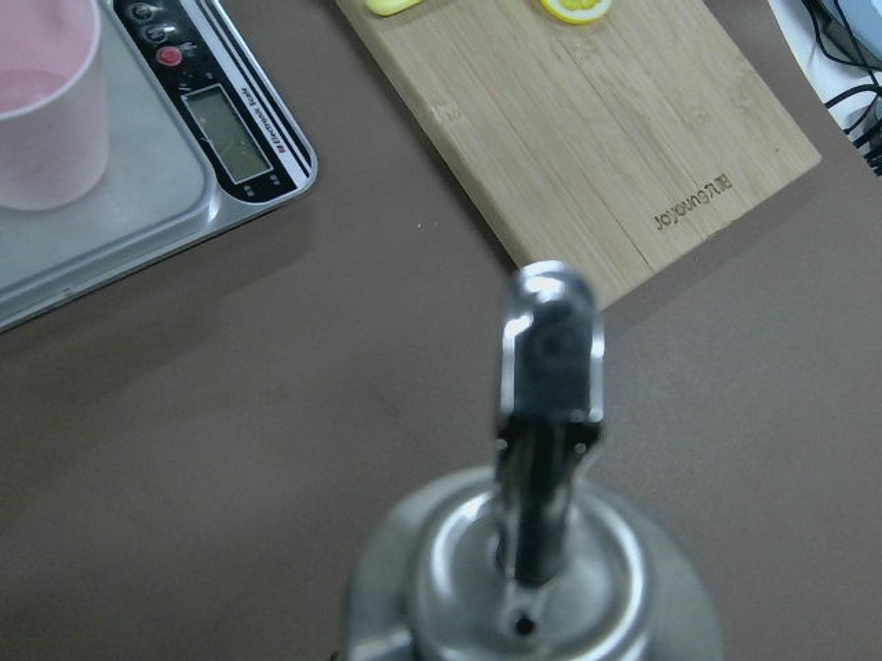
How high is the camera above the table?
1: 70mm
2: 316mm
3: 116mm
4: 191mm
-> 2
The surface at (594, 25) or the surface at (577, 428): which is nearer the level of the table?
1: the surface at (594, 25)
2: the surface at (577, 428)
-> 1
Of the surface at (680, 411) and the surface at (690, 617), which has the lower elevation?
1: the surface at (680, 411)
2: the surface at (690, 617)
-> 1
